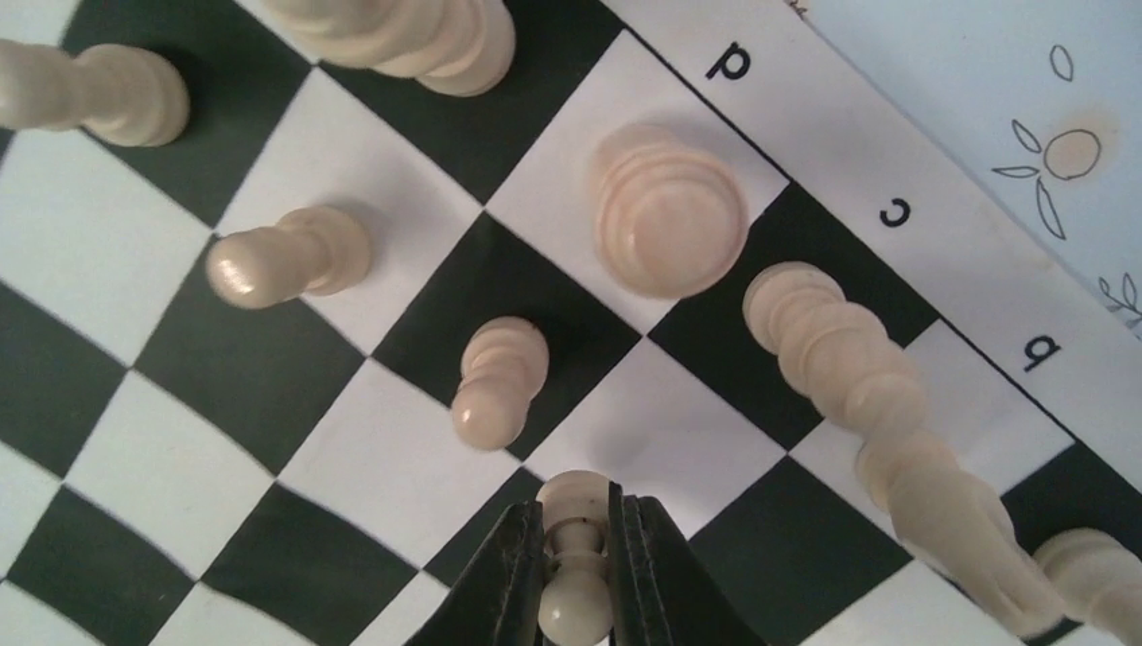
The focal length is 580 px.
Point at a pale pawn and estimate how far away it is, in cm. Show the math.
Location: (112, 93)
Edge pixels: (92, 133), (96, 46)
Span in the image = √((96 - 92)² + (133 - 46)²) = 87 px
Real span ≈ 1.3 cm
Distance = focal length × real span / span in the image = 580 × 1.3 / 87 = 8.7 cm
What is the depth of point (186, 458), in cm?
12.4
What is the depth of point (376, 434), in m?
0.118
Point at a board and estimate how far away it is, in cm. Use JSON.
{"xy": [251, 501], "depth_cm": 12.6}
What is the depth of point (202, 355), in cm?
11.6
